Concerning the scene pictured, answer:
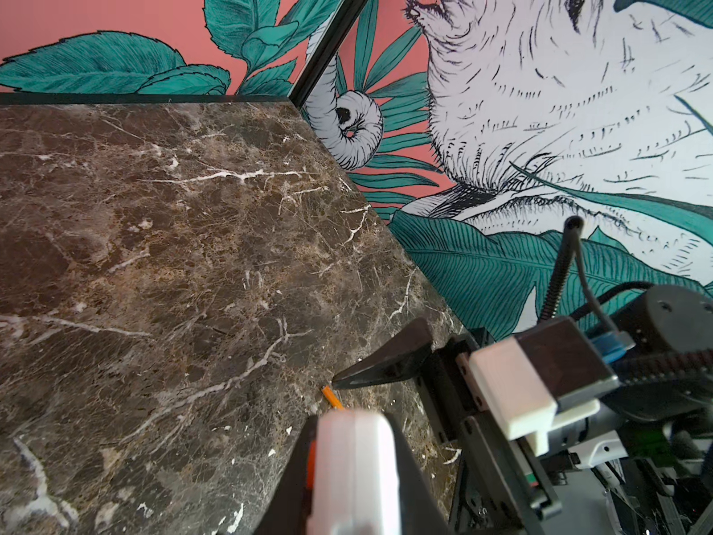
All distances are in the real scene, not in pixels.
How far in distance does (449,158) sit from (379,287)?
0.317m

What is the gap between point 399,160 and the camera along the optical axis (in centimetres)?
71.1

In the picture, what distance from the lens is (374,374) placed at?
9.05 inches

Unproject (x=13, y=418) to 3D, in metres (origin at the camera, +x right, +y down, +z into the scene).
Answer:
(-0.254, 0.104, 0.219)

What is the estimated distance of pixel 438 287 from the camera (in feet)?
2.606

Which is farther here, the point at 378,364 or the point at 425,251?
the point at 425,251

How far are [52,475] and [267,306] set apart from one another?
0.755 ft

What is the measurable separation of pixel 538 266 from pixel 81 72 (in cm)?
84.4

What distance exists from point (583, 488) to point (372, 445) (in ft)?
3.091

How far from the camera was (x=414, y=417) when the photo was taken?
1.583 ft

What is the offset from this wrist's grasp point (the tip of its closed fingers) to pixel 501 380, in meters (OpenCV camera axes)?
(0.065, -0.003, 0.035)

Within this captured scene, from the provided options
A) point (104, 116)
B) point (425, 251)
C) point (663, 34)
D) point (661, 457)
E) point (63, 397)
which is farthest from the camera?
point (425, 251)

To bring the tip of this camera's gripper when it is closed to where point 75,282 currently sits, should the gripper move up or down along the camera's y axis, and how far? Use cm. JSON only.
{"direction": "up", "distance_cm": 3.5}

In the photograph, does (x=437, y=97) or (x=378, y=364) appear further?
(x=437, y=97)

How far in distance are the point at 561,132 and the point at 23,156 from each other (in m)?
0.779

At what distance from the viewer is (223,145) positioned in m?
0.487

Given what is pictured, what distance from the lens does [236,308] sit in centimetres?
37.2

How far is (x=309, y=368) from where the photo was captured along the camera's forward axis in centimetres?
40.1

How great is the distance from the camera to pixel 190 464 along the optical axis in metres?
0.275

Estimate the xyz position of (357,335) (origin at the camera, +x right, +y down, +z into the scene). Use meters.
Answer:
(0.001, 0.101, 0.487)

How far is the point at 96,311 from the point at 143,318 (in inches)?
1.49

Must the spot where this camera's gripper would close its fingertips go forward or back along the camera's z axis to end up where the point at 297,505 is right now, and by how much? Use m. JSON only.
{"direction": "back", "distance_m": 0.034}

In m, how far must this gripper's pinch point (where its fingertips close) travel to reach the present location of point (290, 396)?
0.297

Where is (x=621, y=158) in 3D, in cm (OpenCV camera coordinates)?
(46.8, -18.1, 53.6)

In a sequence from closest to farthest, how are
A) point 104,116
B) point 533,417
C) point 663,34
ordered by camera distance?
point 533,417 < point 104,116 < point 663,34

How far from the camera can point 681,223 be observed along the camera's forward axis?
0.537 m
